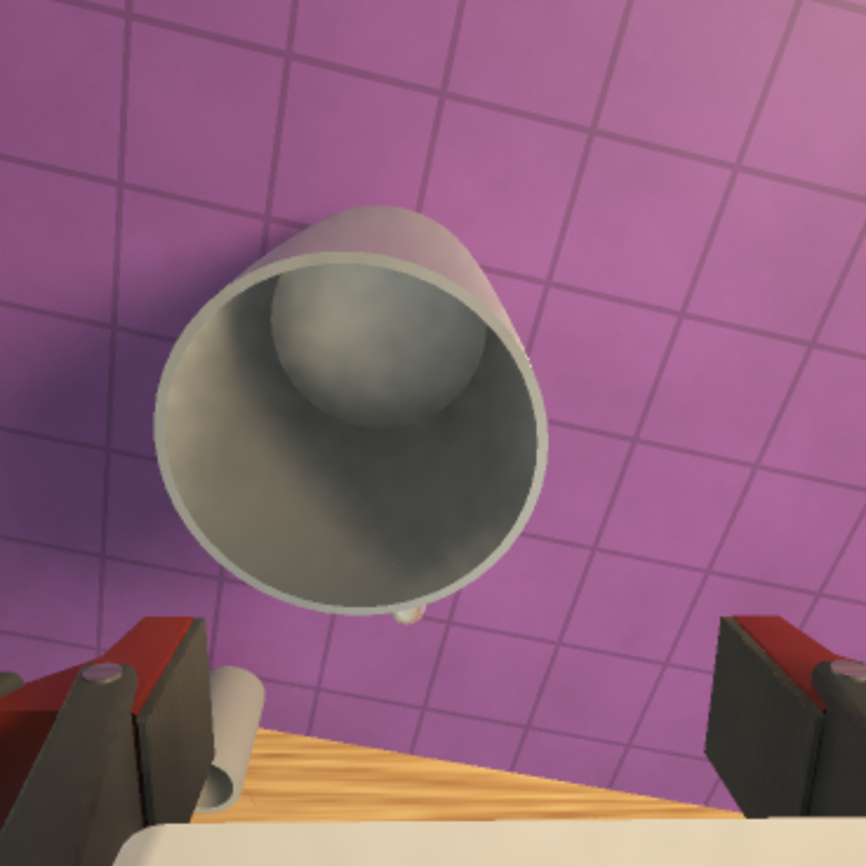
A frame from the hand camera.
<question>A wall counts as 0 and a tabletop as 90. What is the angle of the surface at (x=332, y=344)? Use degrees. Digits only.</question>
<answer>90</answer>
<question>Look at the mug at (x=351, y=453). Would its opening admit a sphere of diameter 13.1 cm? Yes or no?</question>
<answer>No.</answer>
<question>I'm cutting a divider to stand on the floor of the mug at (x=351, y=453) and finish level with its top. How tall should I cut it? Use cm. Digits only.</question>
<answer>11.3</answer>
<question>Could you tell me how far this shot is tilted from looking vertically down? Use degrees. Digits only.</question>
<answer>22</answer>
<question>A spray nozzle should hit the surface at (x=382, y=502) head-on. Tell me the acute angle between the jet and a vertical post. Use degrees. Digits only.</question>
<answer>87</answer>
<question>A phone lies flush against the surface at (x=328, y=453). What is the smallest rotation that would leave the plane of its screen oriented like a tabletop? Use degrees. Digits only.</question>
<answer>86</answer>
